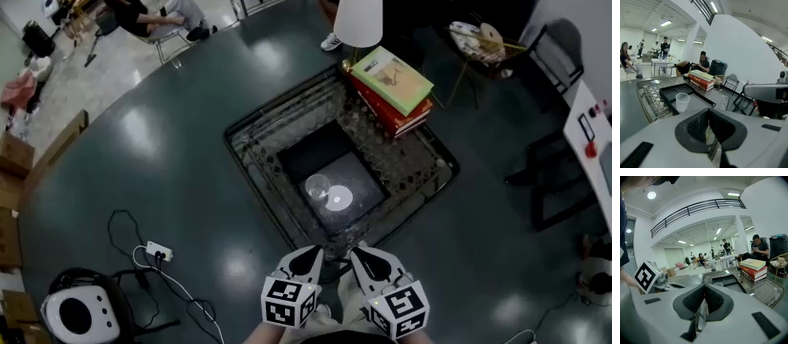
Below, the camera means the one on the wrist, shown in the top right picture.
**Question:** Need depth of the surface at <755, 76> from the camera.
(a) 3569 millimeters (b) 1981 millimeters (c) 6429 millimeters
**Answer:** b

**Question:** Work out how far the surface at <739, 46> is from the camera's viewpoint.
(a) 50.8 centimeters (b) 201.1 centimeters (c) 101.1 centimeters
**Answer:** b

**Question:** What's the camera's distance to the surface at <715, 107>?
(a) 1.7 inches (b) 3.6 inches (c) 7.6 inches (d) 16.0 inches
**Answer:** d

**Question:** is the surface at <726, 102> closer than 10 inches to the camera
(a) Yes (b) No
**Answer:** b

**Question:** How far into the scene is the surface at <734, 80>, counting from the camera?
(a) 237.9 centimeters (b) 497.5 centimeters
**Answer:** a

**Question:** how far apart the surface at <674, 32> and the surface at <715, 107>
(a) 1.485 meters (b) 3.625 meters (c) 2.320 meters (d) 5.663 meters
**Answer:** d

